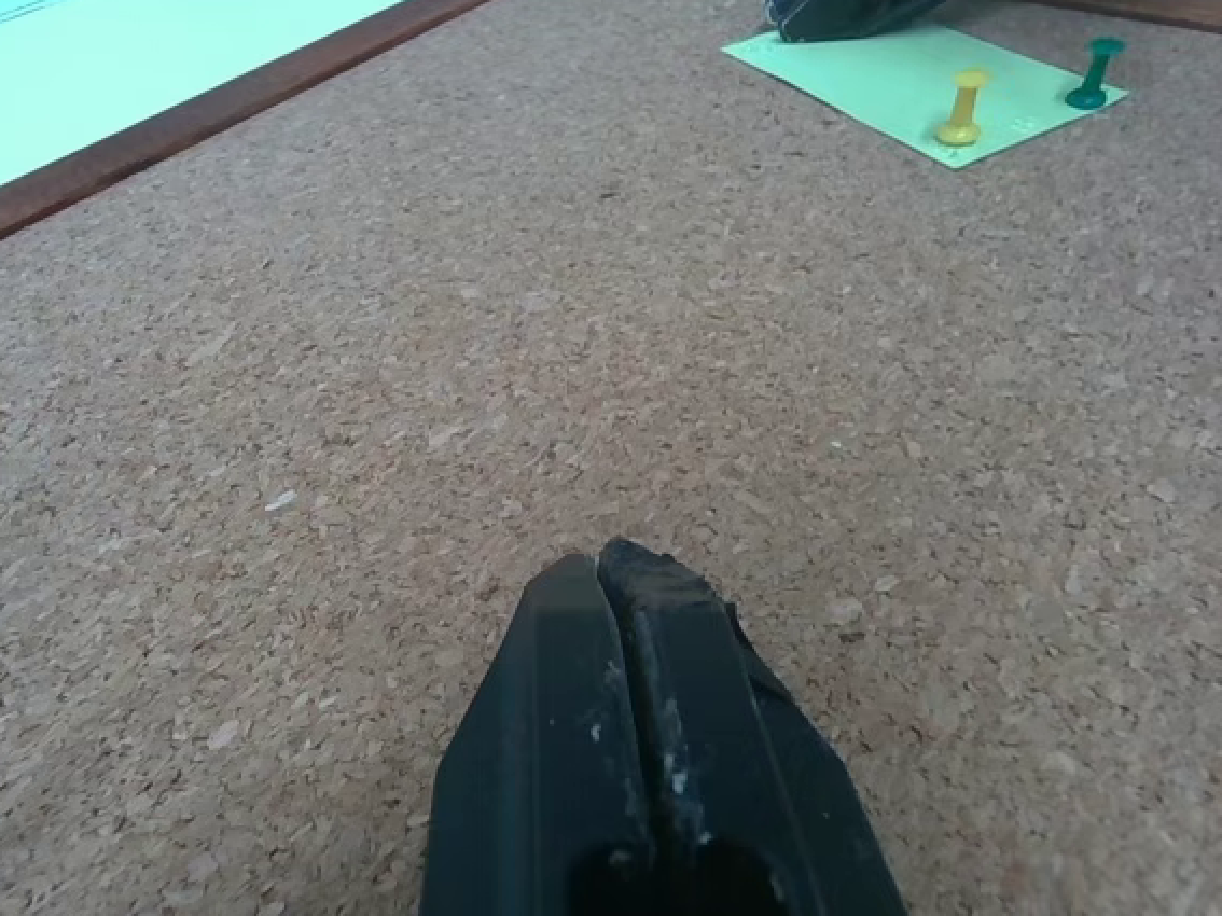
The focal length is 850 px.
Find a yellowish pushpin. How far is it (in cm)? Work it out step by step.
Location: (955, 134)
Opposite edges: (955, 146), (968, 69)
Size in pixels = sqrt((968 - 955)^2 + (146 - 69)^2) = 78 px
Actual size ≈ 1.6 cm
Depth = focal length * actual size / size in pixels = 850 * 1.6 / 78 = 17.4 cm
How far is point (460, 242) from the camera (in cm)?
16.1
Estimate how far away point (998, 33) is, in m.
0.20
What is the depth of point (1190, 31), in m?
0.20
